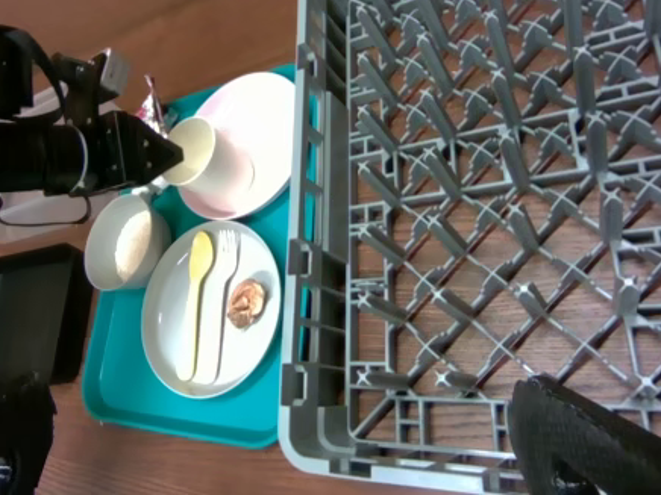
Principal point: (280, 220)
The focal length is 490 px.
**Where is the white cup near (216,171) located with respect to the camera? Answer as x, y, z in millimetres, with axes x right, y down, z forward.**
(-66, -49, 501)

**Compute the position of the small brown food scrap relative to the camera in millimetres. Axis convention: x right, y down, z forward.**
(-34, 83, 490)

